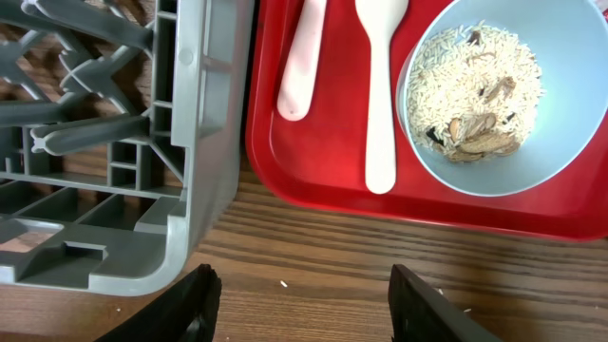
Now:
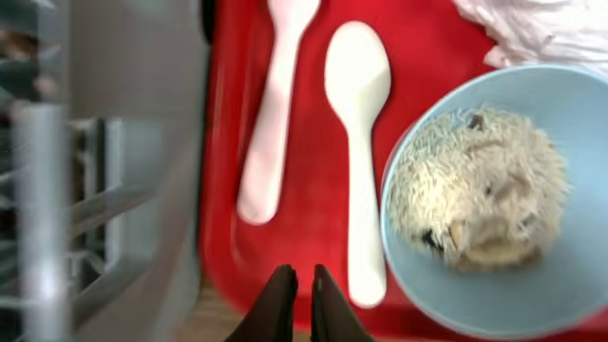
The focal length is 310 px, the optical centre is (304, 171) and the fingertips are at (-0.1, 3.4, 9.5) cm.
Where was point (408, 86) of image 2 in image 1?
[422, 4]
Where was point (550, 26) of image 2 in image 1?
out of view
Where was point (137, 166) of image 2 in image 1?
[217, 47]
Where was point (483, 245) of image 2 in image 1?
[474, 138]
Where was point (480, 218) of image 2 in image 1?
[473, 116]
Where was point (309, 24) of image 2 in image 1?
out of view
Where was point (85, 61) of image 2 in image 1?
out of view
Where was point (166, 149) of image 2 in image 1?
[235, 35]
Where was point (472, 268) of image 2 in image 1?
[465, 157]
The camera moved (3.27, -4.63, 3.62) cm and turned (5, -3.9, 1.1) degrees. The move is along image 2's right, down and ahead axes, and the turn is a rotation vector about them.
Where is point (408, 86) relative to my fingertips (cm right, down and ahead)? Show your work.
In image 1: (422, 4)
Lens distortion: small
With the camera's turn undone = (422, 4) rotated by (-5, 3.9, -1.1) degrees = (438, 31)
Parallax in y = 31 - 86 = -55 px
Pixels from centre = 31 - 171 = -140 px
Depth = (focal length * move down - pixels from centre * move ahead) / parallax = (310 * (-4.63) - (-140) * 3.62) / (-55) = (-1435.3 - (-506.8)) / (-55) = -928.5 / (-55) = 16.9 cm
Right of the camera = (x - centre x) * depth / focal length = (408 - 304) * 16.9 / 310 = 5.7 cm
Down from the camera = (y - centre y) * depth / focal length = (86 - 171) * 16.9 / 310 = -4.6 cm
From the fingertips = (right, down, depth) - fingertips = (5.7, -4.6, 16.9) - (-0.1, 3.4, 9.5) = (5.8, -8.0, 7.4) cm
Between the fingers? no
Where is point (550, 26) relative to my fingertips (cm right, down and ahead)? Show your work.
In image 1: out of view, so can't triangulate
Estimated depth ≈ 13.4 cm
Right of the camera ≈ 10.8 cm
Down from the camera ≈ -6.4 cm
From the fingertips = (right, down, depth) - fingertips = (10.8, -6.4, 13.4) - (-0.1, 3.4, 9.5) = (10.9, -9.8, 3.9) cm
Between the fingers? no
